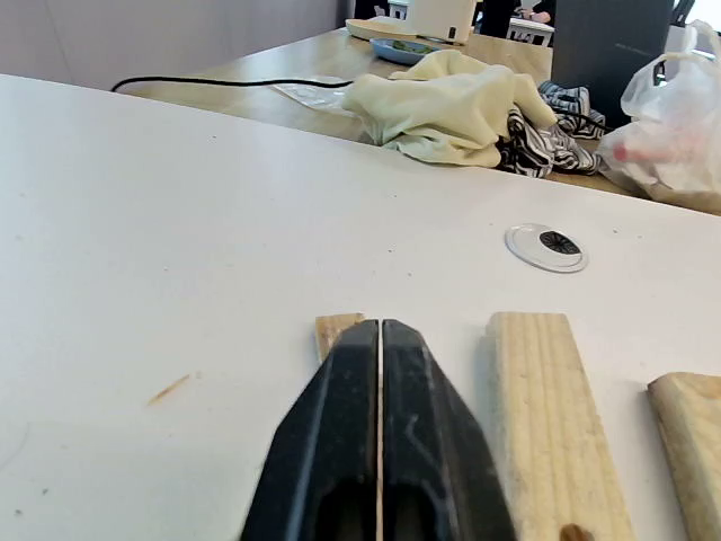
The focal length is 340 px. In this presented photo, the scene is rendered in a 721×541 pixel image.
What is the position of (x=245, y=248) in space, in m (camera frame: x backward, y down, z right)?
(-0.211, -0.030, -0.078)

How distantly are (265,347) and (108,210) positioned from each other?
0.158 meters

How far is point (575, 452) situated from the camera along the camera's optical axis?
126mm

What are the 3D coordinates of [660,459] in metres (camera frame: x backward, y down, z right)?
(-0.144, 0.069, 0.124)

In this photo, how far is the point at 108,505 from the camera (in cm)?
11.0

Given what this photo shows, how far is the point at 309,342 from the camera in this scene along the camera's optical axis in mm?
166

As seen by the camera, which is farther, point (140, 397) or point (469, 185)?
point (469, 185)

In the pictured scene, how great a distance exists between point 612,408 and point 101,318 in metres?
0.243

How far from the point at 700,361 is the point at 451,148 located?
9.71 inches

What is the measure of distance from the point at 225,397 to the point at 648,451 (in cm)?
18.1

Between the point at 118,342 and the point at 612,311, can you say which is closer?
the point at 118,342

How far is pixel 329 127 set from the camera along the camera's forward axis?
38.8cm

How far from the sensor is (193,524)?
0.357ft

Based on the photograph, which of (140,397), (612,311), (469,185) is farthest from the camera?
(469,185)

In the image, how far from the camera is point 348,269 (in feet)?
0.684

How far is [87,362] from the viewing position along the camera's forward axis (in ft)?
0.473

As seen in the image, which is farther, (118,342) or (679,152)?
(679,152)

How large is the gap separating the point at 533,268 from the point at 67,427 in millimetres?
257

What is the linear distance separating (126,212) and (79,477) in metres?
0.170

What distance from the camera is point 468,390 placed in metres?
0.158

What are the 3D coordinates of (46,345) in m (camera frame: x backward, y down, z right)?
(-0.147, 0.021, -0.141)

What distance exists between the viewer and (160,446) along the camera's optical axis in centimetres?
12.4

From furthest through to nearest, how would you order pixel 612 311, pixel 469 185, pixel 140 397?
pixel 469 185, pixel 612 311, pixel 140 397
